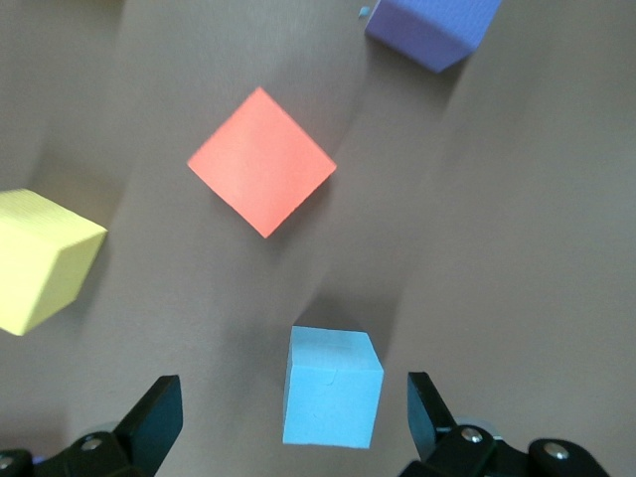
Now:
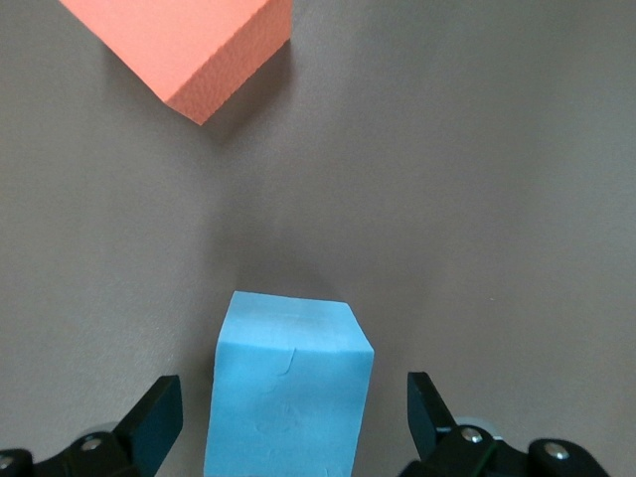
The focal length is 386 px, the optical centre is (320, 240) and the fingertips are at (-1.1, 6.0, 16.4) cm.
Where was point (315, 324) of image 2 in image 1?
[347, 351]
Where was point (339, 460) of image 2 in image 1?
[363, 435]
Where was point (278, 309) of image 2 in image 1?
[323, 340]
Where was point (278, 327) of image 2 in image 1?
[325, 354]
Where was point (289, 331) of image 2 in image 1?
[332, 357]
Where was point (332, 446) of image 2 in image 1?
[359, 427]
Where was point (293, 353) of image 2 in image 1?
[335, 372]
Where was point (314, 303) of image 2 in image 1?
[345, 334]
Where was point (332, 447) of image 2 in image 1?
[359, 428]
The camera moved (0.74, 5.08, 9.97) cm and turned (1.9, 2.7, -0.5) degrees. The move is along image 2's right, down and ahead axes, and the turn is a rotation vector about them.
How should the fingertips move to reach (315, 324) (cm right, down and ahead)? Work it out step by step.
Same point in image 1: (347, 351)
Lens distortion: small
Corrected for the turn = (347, 351) rotated by (-1.9, -2.7, 0.5) degrees = (328, 365)
Shift in y = 365 - 324 = 41 px
Pixels from centre = 365 - 240 = 125 px
Depth = (focal length * move down - pixels from centre * move ahead) / shift = (386 * 5.08 - 125 * 9.97) / 41 = (1960.88 - 1246.25) / 41 = 714.63 / 41 = 17.4 cm
Right of the camera = (x - centre x) * depth / focal length = (315 - 320) * 17.4 / 386 = -0.2 cm
Down from the camera = (y - centre y) * depth / focal length = (324 - 240) * 17.4 / 386 = 3.8 cm
From the fingertips = (right, down, depth) - fingertips = (-0.2, 3.8, 17.4) - (-1.1, 6.0, 16.4) = (0.9, -2.2, 1.0) cm
If I closed now, would that point be between the fingertips? no
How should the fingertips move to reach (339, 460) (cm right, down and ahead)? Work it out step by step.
Same point in image 1: (363, 435)
Lens distortion: small, but the shift is too small to rely on once the turn is undone
Estimated depth ≈ 14.7 cm
Right of the camera = (x - centre x) * depth / focal length = (339 - 320) * 14.7 / 386 = 0.7 cm
Down from the camera = (y - centre y) * depth / focal length = (460 - 240) * 14.7 / 386 = 8.4 cm
From the fingertips = (right, down, depth) - fingertips = (0.7, 8.4, 14.7) - (-1.1, 6.0, 16.4) = (1.8, 2.4, -1.7) cm
If I closed now, would that point be between the fingertips? no
